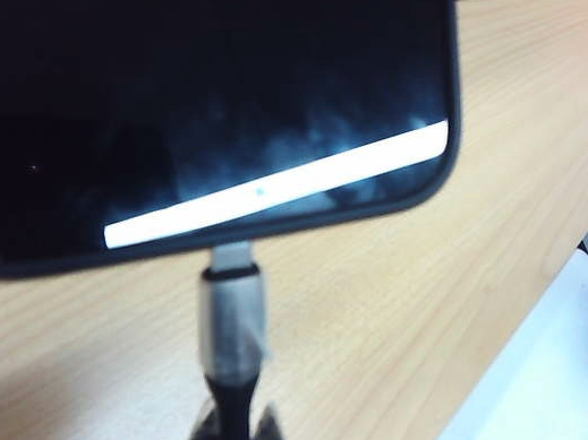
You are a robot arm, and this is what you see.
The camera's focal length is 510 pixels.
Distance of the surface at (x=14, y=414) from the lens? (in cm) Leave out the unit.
12.7

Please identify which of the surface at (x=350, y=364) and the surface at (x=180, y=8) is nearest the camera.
surface at (x=180, y=8)

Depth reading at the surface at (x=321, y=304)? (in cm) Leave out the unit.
19.9

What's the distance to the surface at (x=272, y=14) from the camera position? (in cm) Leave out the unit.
6.8

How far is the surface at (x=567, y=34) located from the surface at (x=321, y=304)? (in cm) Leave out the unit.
39.7

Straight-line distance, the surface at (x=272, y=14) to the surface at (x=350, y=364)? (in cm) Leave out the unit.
15.9

